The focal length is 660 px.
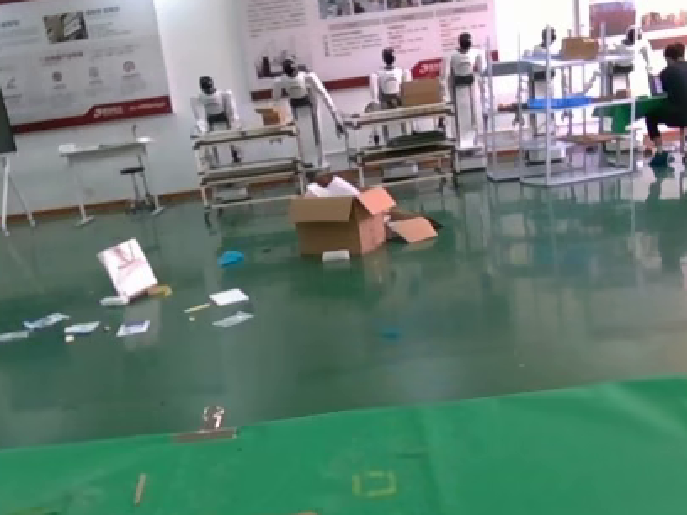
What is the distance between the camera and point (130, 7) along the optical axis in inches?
275.41

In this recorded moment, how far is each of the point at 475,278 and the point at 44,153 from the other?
5.278 m

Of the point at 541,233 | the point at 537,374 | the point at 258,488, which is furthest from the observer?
the point at 541,233

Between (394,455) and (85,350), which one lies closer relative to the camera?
(394,455)

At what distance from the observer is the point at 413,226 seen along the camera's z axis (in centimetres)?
463.4

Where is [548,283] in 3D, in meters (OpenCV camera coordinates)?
(1.179, 0.153, 3.782)

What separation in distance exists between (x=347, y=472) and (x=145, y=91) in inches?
282.33

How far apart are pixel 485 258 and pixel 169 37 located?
4608 millimetres

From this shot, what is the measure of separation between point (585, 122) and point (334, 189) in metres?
3.663

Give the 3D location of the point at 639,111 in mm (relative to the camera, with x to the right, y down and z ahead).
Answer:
(2808, -1380, 6276)

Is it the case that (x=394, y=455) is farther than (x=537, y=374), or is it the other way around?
(x=537, y=374)

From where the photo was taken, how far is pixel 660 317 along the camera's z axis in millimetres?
3111

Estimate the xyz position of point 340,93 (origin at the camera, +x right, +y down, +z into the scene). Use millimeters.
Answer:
(-26, -1810, 7430)

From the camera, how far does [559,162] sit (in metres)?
6.902

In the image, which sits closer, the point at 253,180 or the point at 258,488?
the point at 258,488

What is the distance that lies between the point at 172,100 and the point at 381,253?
369.2cm

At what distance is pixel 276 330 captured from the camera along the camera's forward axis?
137.94 inches

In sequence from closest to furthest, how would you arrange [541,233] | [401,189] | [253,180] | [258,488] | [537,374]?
[258,488]
[537,374]
[541,233]
[253,180]
[401,189]

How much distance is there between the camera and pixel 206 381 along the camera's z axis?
9.717 ft

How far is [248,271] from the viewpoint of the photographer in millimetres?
4704

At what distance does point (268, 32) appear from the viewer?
7.316 m

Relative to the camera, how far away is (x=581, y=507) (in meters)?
0.538

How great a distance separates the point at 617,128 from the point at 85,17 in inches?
215.29
